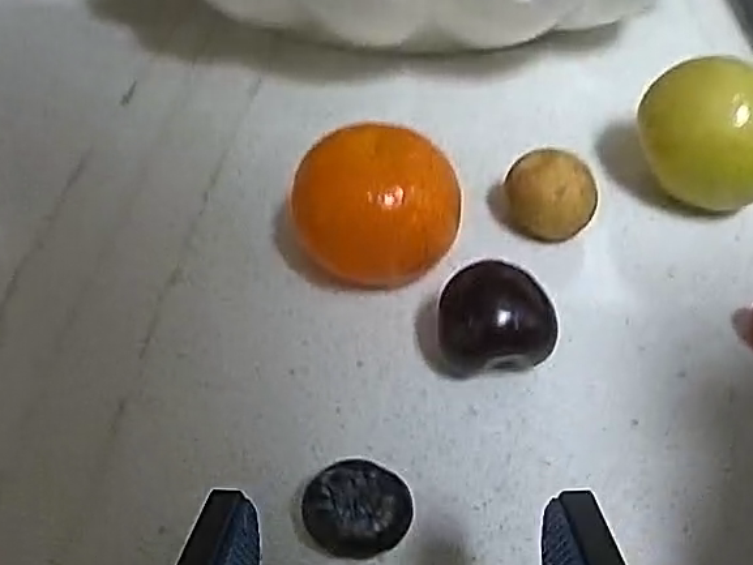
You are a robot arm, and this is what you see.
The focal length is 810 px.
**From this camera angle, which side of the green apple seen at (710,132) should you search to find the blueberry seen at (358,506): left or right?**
left

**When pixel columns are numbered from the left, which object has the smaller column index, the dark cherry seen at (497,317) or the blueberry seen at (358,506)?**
the blueberry

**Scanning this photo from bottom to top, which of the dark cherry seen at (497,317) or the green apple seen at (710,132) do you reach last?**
the green apple

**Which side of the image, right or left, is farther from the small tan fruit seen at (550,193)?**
left

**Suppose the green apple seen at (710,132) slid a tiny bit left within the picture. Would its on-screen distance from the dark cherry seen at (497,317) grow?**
no

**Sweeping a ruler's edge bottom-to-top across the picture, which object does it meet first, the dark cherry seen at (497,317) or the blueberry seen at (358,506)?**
the blueberry

